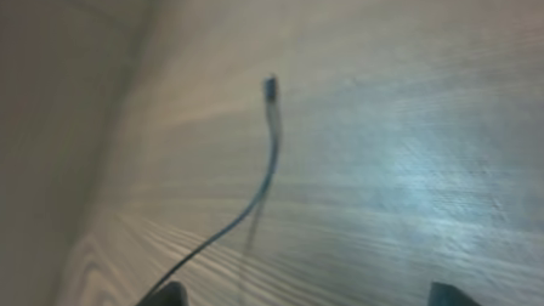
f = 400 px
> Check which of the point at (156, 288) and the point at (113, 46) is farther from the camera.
the point at (113, 46)
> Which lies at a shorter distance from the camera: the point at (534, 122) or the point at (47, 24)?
the point at (534, 122)
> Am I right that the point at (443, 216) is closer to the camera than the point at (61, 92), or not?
yep
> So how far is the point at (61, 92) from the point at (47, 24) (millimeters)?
132mm
